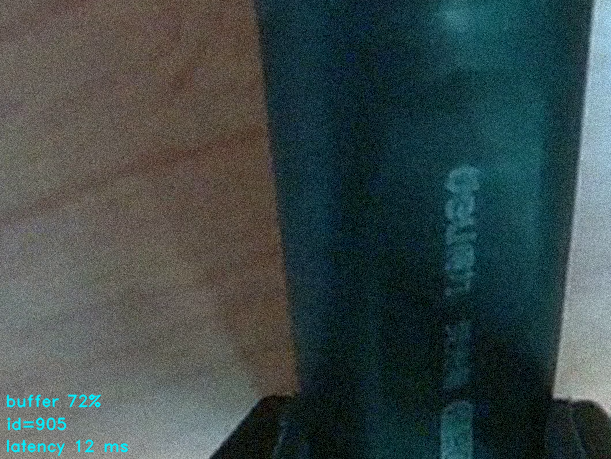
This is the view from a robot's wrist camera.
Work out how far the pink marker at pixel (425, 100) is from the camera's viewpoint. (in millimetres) 64
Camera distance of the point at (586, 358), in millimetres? 101
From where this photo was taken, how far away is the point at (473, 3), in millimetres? 60
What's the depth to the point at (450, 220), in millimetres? 70
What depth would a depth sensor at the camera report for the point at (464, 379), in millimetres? 79
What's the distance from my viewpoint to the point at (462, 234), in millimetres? 71
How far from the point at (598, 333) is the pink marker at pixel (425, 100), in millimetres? 47
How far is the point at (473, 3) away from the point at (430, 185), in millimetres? 15
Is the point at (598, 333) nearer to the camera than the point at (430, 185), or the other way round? point at (430, 185)
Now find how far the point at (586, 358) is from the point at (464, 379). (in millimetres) 28
